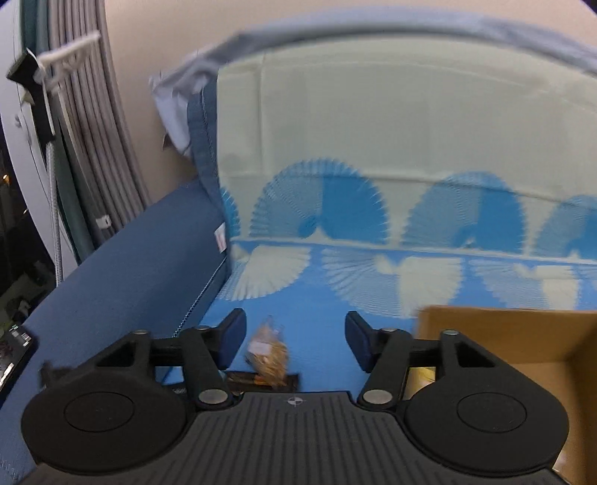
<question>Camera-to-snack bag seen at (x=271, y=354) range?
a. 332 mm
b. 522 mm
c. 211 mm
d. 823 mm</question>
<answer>a.</answer>
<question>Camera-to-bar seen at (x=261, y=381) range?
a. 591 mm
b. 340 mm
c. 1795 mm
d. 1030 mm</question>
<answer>b.</answer>
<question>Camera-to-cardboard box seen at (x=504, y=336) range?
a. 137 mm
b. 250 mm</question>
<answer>b.</answer>
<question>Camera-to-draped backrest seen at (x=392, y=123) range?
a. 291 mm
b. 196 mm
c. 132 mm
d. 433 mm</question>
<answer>d.</answer>
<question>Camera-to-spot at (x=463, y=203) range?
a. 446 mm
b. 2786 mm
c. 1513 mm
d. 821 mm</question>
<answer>a.</answer>
